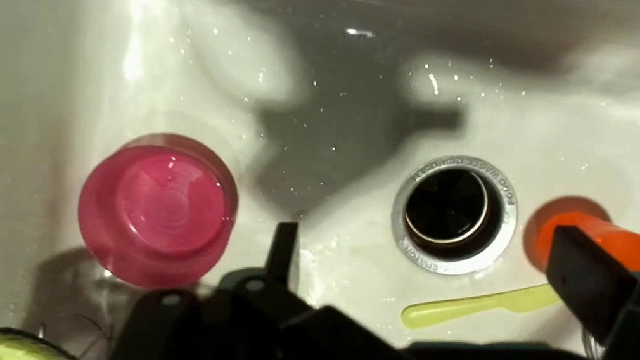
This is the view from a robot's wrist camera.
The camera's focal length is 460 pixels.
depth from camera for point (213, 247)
about 40.8cm
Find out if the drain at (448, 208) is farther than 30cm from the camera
yes
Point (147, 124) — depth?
about 40.2cm
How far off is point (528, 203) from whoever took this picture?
about 41.1cm
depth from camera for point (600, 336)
about 13.0cm
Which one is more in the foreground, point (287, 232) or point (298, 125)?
point (287, 232)
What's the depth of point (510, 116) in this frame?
about 39.4cm
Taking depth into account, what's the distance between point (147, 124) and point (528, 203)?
about 34.1cm
